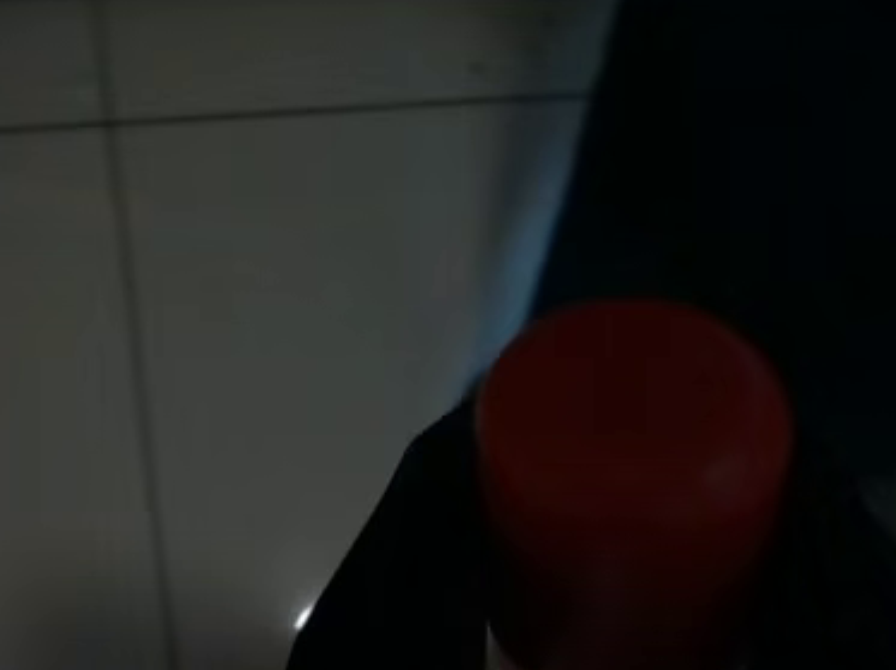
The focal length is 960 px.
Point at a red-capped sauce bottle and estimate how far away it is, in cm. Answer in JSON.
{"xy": [637, 428], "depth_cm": 7.2}
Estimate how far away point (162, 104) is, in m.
0.61
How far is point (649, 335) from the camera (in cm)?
7.9
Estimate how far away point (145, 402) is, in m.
0.63
